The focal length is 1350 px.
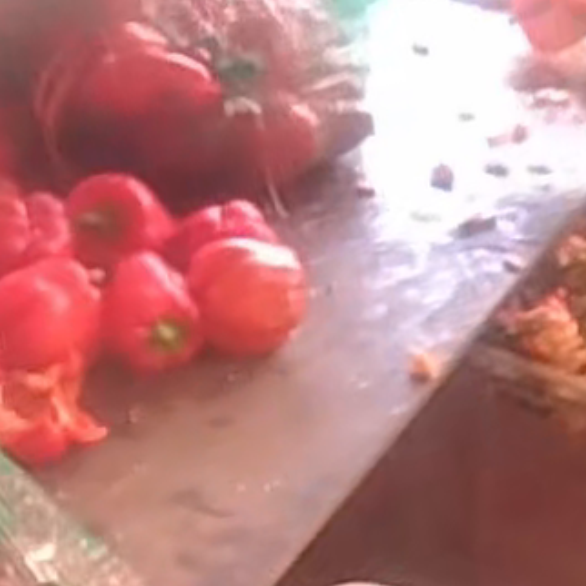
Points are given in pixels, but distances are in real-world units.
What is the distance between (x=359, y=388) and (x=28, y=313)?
25.4 cm

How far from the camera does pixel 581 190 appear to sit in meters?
1.268

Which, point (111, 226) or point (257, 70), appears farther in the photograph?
point (257, 70)

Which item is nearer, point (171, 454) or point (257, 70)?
point (171, 454)

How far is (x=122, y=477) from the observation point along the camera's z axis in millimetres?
922

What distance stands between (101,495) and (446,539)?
0.429 m

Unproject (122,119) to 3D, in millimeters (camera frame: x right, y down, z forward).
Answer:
(-153, -156, 1209)

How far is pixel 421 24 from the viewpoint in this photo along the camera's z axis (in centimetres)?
168.5

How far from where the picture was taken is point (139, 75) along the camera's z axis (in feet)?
3.943

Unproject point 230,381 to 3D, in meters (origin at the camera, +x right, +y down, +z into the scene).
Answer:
(-0.048, 0.067, 1.026)

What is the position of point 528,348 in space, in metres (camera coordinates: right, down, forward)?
(0.212, 0.050, 1.225)

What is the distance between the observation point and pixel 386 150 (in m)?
1.386

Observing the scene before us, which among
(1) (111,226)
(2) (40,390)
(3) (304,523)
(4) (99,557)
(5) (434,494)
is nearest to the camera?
(4) (99,557)

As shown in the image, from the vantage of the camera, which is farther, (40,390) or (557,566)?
(557,566)

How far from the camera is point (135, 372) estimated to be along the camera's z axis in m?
1.019

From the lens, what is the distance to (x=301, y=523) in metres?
0.884

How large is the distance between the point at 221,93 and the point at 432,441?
36.6 centimetres

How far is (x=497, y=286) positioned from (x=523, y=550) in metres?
0.244

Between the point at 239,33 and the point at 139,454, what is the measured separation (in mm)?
476

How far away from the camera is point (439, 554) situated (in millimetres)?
1232

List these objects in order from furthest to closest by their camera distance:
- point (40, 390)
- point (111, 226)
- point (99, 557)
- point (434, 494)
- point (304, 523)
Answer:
point (434, 494), point (111, 226), point (40, 390), point (304, 523), point (99, 557)

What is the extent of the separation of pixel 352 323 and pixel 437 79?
21.27 inches

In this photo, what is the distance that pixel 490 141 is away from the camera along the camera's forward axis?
1.395 metres
